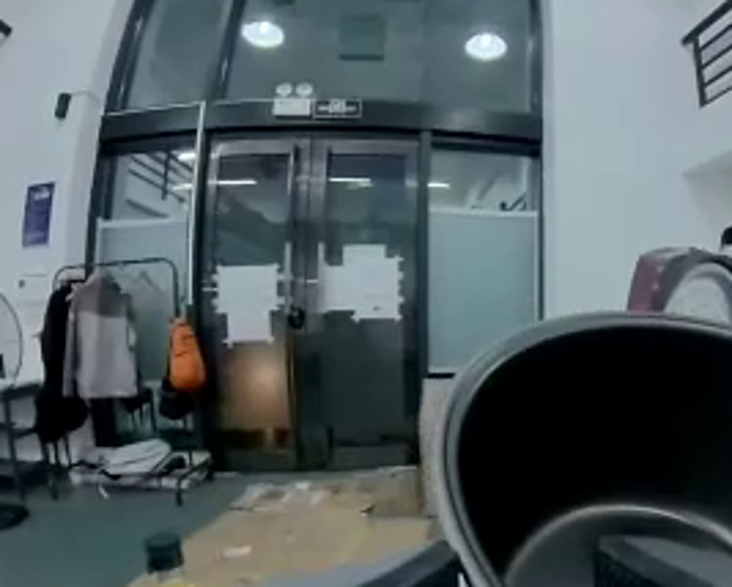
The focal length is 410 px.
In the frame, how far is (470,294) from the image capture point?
2961mm

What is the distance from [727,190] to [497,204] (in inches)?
78.76

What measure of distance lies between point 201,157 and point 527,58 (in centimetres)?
265.4

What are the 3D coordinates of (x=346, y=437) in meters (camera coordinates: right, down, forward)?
(-0.172, 1.023, 2.956)

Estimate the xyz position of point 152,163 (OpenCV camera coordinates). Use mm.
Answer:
(-1669, -990, 3237)

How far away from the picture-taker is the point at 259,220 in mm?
3098

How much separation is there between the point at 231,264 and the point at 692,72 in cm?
400.1

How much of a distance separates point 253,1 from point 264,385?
10.085ft

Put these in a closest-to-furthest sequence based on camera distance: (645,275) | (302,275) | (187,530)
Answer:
1. (645,275)
2. (187,530)
3. (302,275)

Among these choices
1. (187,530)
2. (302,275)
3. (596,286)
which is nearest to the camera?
(187,530)

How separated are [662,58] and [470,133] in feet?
5.903

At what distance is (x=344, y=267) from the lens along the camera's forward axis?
3029 millimetres

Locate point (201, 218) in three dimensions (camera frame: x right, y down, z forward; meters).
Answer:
(-1.195, -0.543, 3.121)

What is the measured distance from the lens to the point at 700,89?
2.496 meters

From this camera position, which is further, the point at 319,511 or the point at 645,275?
the point at 319,511

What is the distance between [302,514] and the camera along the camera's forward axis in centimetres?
225.8

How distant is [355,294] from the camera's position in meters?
3.013

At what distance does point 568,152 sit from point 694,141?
1101mm

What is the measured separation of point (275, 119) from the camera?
3.058 meters

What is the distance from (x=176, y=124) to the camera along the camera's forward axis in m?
3.142

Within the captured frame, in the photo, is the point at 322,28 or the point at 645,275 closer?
the point at 645,275

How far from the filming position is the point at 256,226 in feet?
10.159
